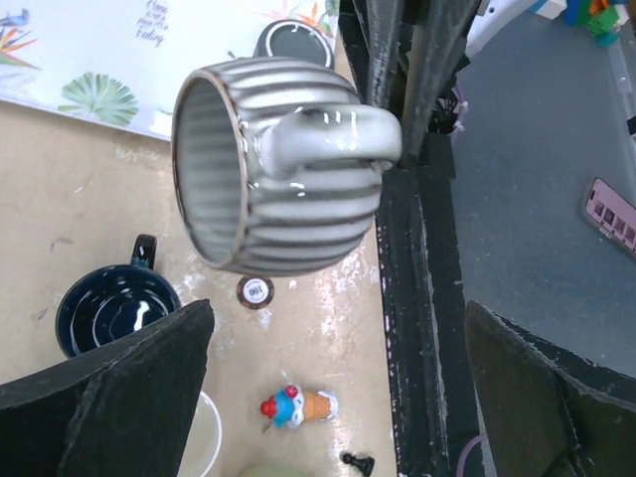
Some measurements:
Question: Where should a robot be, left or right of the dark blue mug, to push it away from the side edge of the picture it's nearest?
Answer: left

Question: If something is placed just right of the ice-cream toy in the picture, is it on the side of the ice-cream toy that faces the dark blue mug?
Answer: no

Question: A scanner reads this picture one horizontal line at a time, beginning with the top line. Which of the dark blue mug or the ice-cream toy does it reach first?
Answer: the dark blue mug

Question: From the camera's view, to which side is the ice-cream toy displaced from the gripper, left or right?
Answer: left

